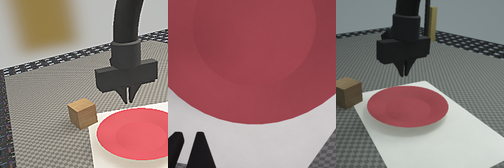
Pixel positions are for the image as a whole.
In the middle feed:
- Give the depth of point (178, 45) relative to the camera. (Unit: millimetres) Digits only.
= 178
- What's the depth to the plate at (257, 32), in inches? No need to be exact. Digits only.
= 7
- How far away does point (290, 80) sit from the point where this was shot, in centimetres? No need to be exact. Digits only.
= 21
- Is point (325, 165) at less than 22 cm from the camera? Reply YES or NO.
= NO
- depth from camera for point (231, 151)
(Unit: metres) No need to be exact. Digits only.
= 0.29
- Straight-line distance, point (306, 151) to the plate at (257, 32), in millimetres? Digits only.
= 217
